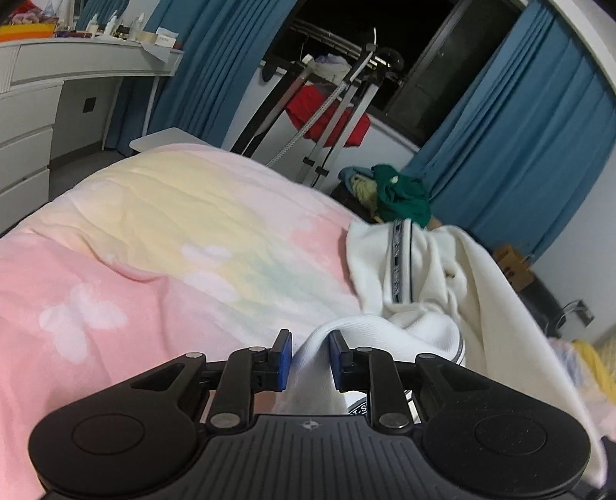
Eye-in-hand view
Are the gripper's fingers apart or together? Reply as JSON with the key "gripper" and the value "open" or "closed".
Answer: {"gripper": "open"}
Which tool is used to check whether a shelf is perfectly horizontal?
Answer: A spirit level
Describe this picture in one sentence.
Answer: A black gripper is over a bed with a pastel floral sheet and a pale piece of fabric on it, in a room with blue curtains and a white desk.
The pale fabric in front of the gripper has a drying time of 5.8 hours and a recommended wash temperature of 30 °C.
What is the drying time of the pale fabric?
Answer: The drying time of the pale fabric is 5.8 hours.
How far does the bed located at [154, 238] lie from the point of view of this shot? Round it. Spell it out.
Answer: Twenty-seven centimetres
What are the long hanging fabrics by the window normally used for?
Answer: Blocking light and giving privacy
